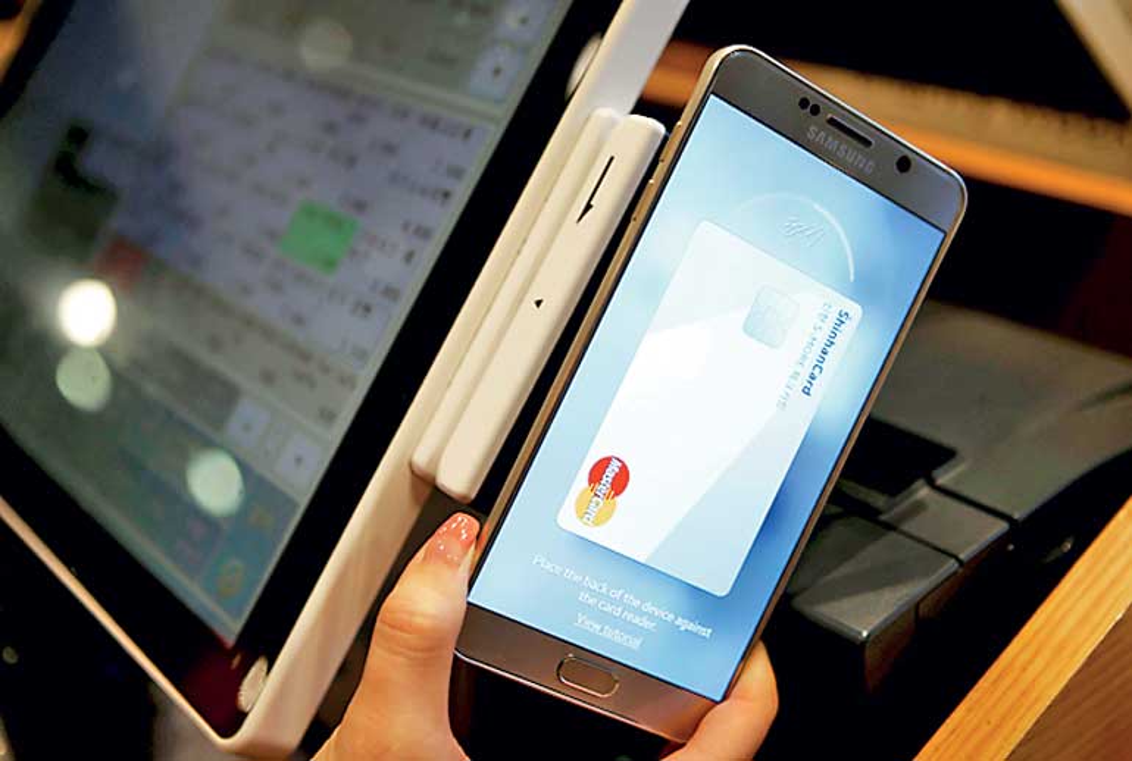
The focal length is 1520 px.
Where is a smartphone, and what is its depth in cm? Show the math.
Location: (710, 400)
Endpoints: (569, 700), (846, 106)
Span in pixels = sqrt((846 - 569)**2 + (700 - 106)**2) = 655 px
Real span ~ 15.3 cm
Distance from the camera = focal length * real span / span in pixels = 1520 * 15.3 / 655 = 35.5 cm
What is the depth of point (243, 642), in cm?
35.7
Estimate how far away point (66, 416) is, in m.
0.427
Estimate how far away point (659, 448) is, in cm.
35.0
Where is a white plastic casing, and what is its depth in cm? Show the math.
Location: (546, 304)
Endpoints: (446, 492), (646, 119)
Span in pixels = sqrt((646 - 446)**2 + (492 - 119)**2) = 423 px
Real span ~ 9.2 cm
Distance from the camera = focal length * real span / span in pixels = 1520 * 9.2 / 423 = 33.1 cm
